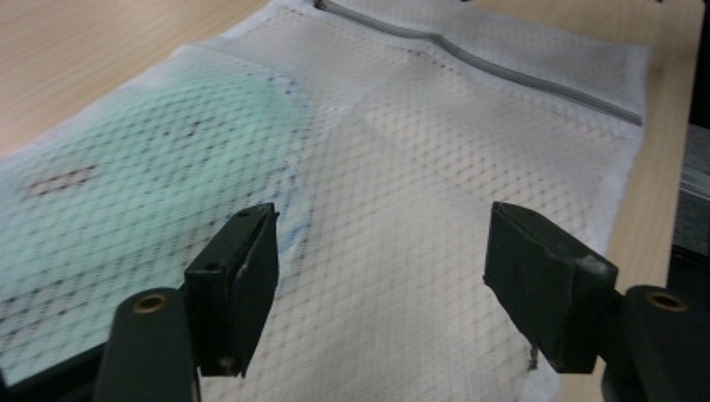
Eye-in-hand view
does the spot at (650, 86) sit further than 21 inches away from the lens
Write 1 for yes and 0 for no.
0
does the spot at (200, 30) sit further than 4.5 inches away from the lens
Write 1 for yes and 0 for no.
1
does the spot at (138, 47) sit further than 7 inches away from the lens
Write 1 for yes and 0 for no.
1
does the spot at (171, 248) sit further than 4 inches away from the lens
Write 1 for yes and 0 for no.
1
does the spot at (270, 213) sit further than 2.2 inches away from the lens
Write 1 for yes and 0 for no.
1
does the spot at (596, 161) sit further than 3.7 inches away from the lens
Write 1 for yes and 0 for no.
1
